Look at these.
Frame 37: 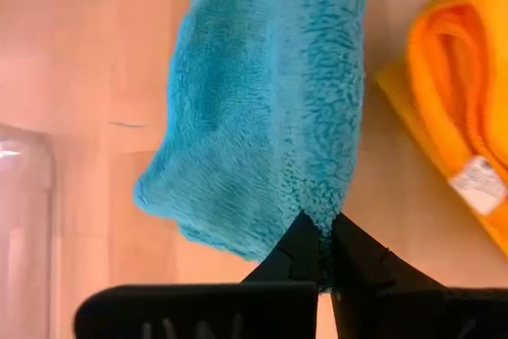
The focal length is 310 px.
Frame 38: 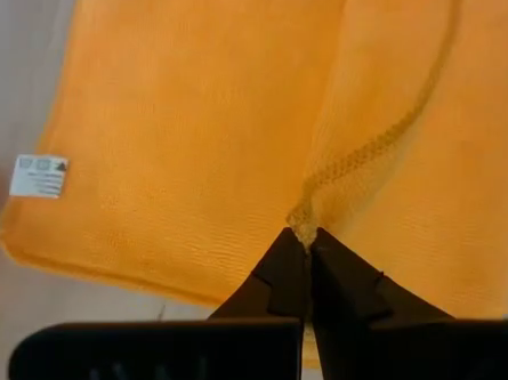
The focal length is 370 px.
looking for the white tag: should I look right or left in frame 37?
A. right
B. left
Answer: A. right
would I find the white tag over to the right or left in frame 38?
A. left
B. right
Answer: A. left
